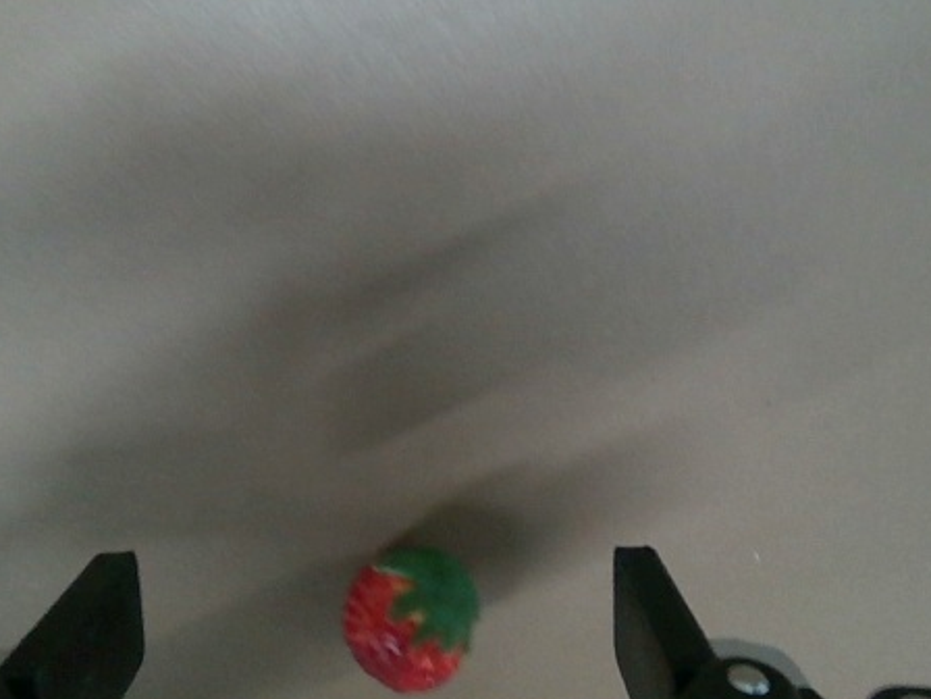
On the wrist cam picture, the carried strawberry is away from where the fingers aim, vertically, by 2.3 cm down.
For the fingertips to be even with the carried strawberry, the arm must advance 2.2 cm.
